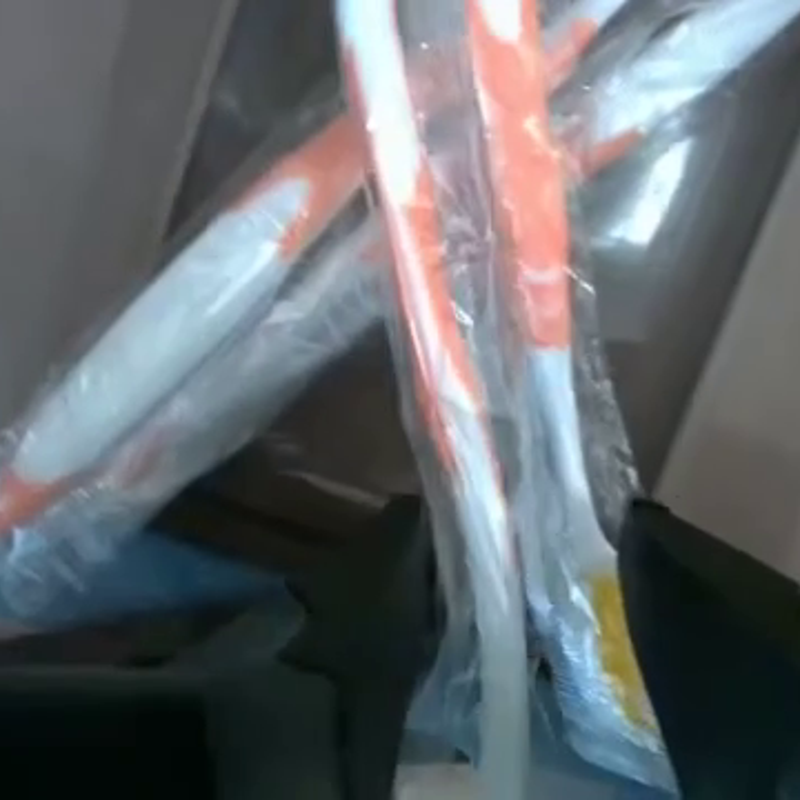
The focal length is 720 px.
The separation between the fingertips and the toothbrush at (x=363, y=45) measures 75 millimeters.
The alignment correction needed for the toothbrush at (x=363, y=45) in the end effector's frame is 24 millimeters to the left and 68 millimeters up.
